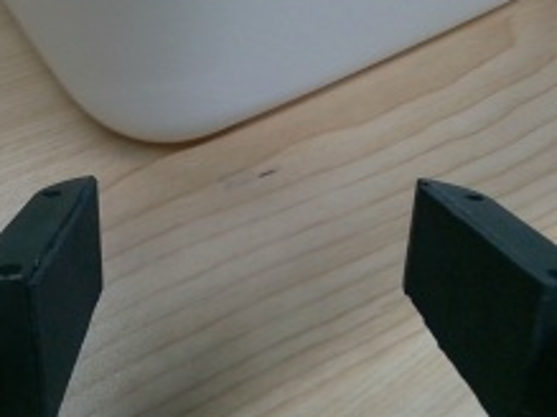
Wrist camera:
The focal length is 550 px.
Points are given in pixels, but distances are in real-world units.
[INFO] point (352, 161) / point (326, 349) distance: 6.4 centimetres
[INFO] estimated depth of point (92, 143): 16.3 centimetres
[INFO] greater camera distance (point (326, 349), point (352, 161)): point (352, 161)
